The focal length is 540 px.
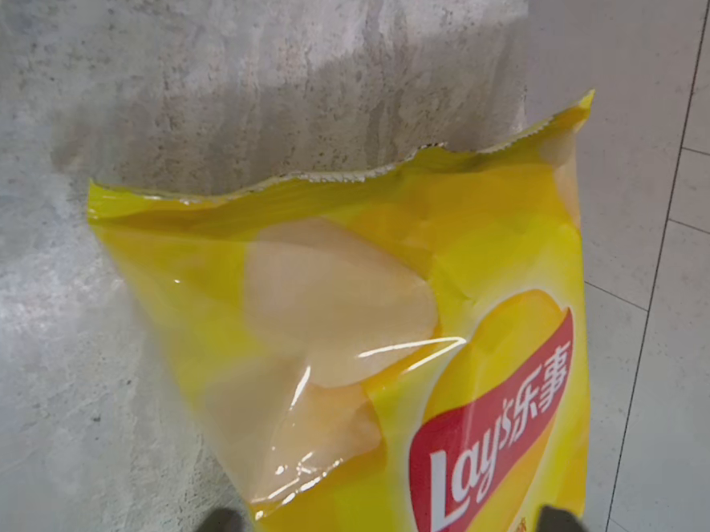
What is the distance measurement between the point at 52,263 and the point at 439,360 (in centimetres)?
9.0

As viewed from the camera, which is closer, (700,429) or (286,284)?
(286,284)

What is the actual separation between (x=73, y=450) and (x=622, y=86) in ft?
0.800

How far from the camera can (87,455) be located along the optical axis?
150 millimetres

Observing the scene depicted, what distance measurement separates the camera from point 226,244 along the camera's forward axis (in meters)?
0.114

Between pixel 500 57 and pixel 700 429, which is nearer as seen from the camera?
pixel 500 57

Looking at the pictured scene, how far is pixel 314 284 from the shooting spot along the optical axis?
119 millimetres

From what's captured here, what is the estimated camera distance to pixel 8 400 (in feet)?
0.430

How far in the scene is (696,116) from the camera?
21.6 cm

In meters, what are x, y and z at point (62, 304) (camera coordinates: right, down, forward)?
(-0.067, 0.008, 0.130)

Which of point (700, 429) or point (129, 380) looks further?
point (700, 429)

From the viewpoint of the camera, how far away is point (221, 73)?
0.130 m

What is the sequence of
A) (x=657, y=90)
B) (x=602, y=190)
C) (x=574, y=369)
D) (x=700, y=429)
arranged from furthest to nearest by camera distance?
(x=700, y=429) > (x=602, y=190) > (x=657, y=90) > (x=574, y=369)

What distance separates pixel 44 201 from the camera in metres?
0.118

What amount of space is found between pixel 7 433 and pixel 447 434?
103mm

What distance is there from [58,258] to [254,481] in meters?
0.064

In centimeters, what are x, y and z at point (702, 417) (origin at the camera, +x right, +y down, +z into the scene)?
(19.4, 7.8, 29.4)

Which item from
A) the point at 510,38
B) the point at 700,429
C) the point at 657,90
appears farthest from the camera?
the point at 700,429

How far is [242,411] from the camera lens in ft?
0.408

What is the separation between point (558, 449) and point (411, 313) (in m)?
0.085

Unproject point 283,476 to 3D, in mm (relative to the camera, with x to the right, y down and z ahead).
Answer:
(-15, 43, 125)

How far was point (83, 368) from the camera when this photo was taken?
0.457 ft

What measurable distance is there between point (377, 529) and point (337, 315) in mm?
48
